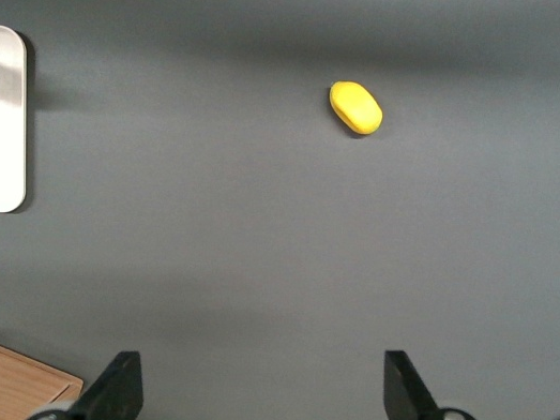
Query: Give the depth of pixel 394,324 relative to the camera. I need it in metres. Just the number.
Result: 0.63
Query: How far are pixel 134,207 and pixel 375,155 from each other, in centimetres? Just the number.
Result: 34
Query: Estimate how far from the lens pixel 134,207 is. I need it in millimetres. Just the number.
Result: 597
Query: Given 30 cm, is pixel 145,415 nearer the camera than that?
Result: No
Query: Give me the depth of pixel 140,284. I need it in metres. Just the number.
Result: 0.61
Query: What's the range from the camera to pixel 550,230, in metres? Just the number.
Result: 0.62
